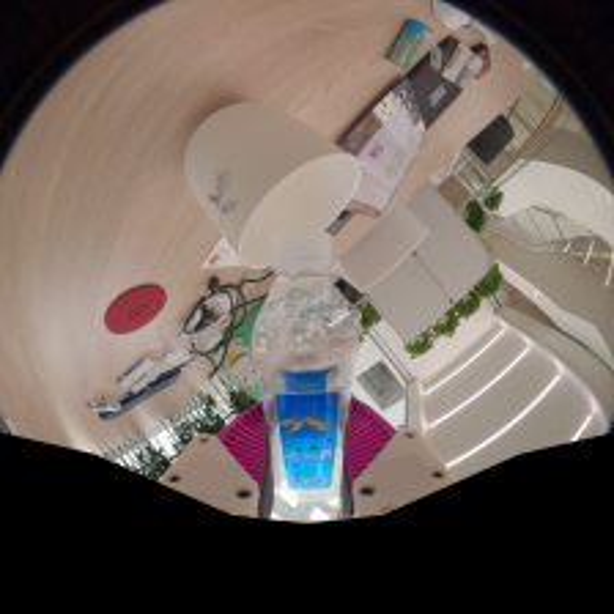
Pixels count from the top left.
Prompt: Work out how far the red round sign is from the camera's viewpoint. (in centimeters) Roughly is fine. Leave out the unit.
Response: 22

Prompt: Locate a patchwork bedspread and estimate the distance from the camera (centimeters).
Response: not visible

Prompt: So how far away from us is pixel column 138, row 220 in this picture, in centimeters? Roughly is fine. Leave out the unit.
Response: 14

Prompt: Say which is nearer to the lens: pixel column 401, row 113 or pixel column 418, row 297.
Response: pixel column 401, row 113

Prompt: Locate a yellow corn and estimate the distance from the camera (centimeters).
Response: no yellow corn visible

